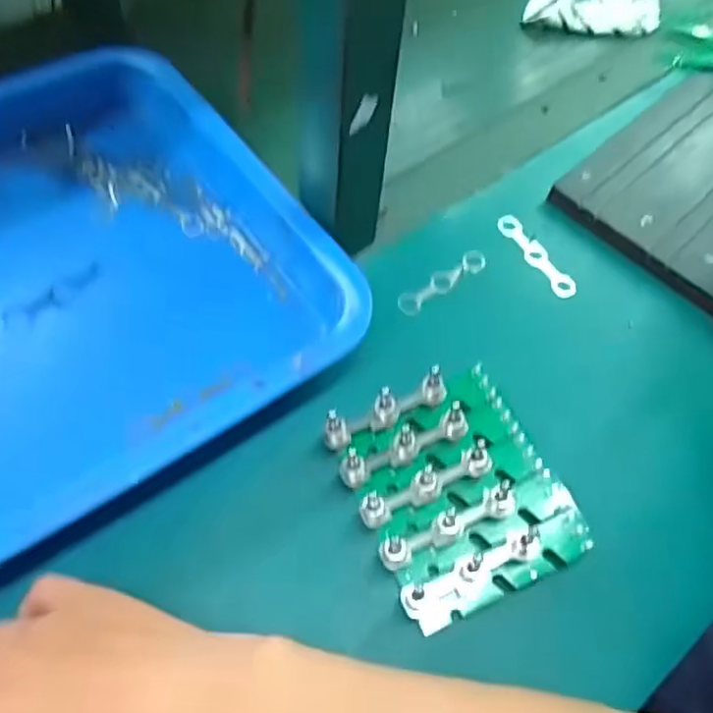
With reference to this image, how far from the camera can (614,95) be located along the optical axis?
0.594 m

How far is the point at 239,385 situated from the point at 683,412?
0.292 meters

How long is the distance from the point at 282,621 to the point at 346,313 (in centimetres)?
17.5

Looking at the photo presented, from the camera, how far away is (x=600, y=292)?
1.544 ft

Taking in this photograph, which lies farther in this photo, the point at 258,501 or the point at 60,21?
the point at 60,21

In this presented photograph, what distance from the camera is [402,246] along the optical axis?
48.5 cm

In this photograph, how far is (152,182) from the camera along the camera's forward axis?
19.39 inches

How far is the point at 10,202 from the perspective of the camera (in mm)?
477

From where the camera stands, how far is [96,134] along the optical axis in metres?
0.500

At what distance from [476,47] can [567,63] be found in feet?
0.284

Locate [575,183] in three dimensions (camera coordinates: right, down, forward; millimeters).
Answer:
(171, -136, 512)

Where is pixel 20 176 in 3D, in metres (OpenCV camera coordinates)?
(-0.251, -0.134, 0.487)

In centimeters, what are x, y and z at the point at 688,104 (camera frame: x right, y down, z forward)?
(28.9, -21.9, 56.8)

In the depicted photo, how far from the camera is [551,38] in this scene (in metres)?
0.637

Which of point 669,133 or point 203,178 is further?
point 669,133

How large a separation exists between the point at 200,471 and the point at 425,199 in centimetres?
27.0

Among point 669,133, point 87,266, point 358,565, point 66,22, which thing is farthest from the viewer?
point 66,22

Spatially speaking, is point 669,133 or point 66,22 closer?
point 669,133

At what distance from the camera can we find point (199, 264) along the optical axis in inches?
17.94

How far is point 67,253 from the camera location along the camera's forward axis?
0.450 metres

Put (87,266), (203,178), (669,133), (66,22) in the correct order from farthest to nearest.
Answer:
(66,22)
(669,133)
(203,178)
(87,266)

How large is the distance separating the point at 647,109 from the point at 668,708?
47.4 centimetres

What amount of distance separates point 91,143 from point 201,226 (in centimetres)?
11.6
